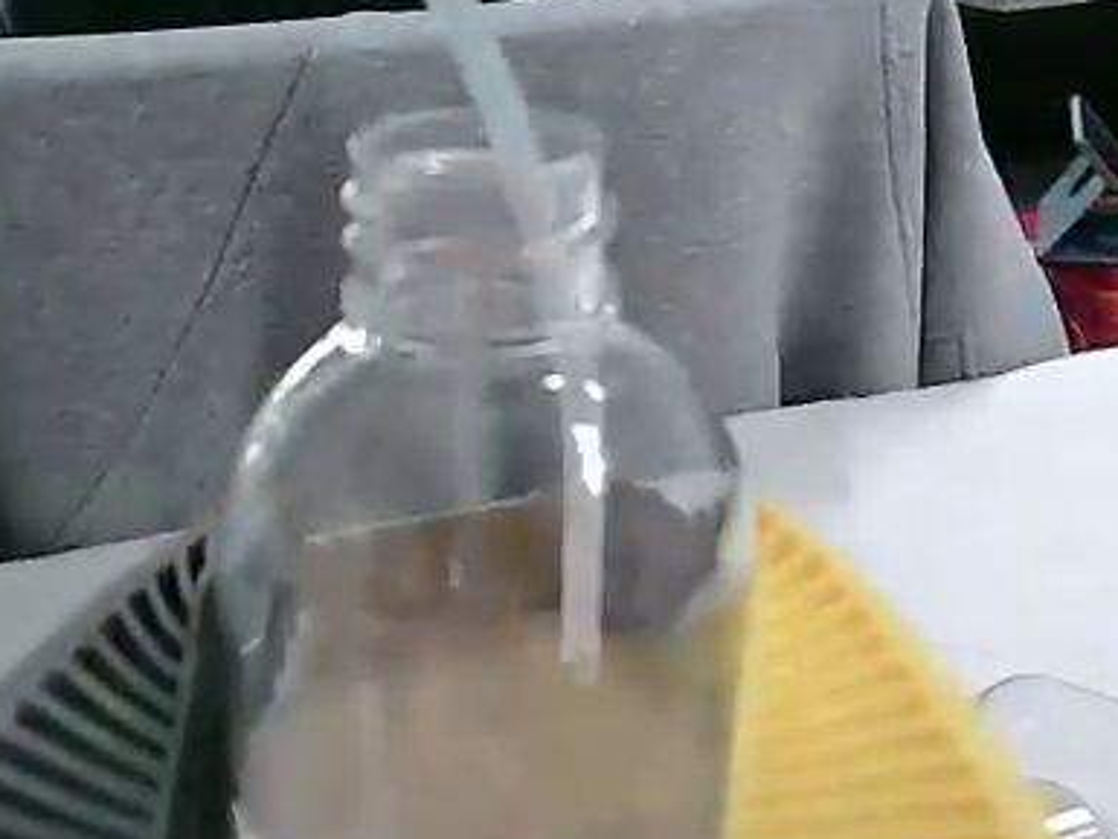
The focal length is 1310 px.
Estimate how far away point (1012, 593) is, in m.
0.403
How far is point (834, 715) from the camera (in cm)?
9.4
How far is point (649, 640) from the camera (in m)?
0.095
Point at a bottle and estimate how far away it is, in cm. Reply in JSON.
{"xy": [457, 796], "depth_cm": 9.5}
